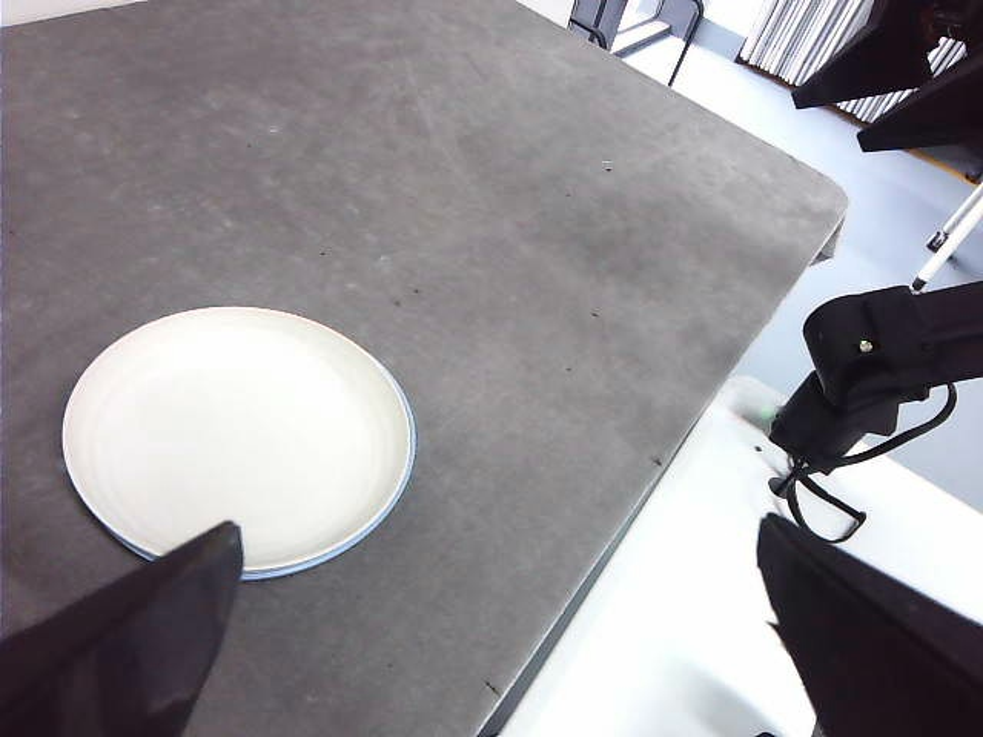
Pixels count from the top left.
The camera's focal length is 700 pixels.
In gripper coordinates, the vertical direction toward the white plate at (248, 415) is down.
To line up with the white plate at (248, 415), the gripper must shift left.
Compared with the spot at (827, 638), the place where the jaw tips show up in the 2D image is higher.
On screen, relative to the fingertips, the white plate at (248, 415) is higher.
